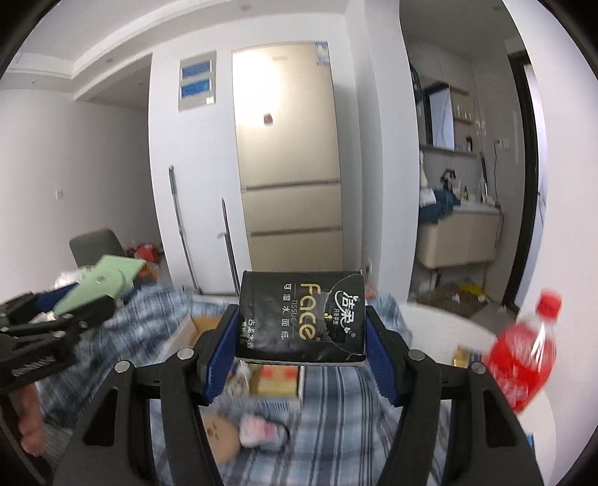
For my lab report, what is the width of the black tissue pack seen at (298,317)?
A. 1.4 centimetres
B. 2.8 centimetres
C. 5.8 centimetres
C

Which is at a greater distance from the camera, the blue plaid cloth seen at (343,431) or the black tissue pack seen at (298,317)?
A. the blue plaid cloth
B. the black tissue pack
A

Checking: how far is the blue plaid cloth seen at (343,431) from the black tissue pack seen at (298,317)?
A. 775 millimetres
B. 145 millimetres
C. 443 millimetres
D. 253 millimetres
D

